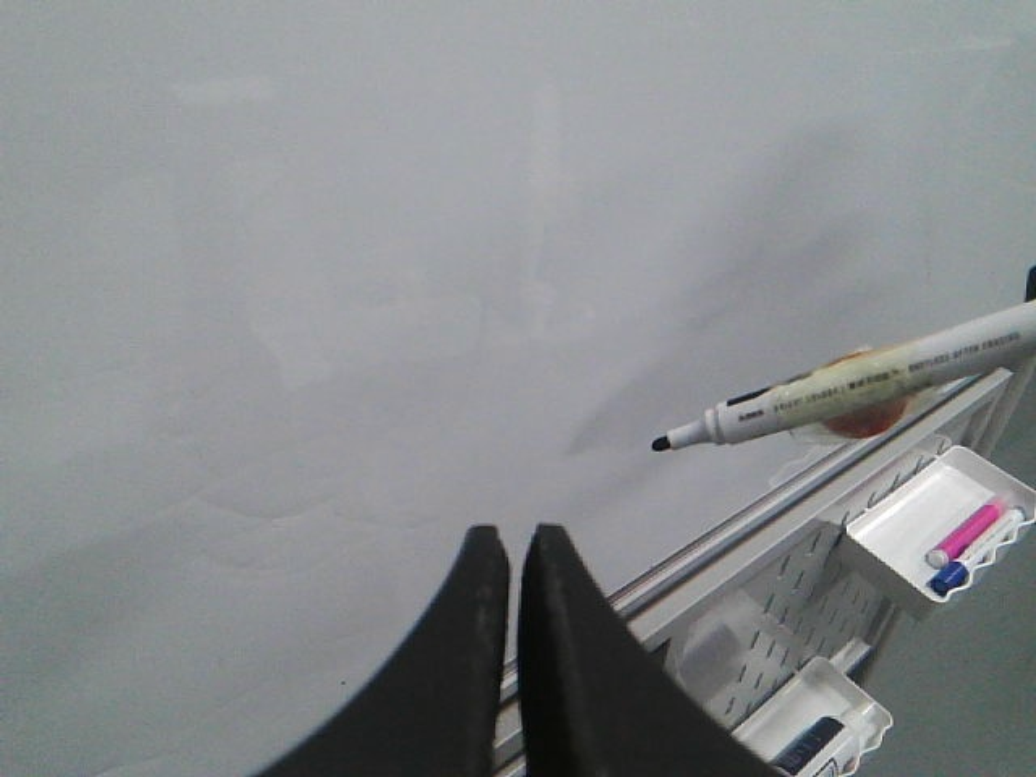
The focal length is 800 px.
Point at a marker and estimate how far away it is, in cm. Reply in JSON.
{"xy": [976, 347], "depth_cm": 23.5}
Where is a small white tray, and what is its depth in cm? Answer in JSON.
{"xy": [886, 543], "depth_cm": 64.4}
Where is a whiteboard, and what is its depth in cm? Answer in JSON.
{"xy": [373, 279], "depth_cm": 20.5}
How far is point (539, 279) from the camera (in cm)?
24.6
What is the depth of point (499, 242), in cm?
22.9
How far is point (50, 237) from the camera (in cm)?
15.3
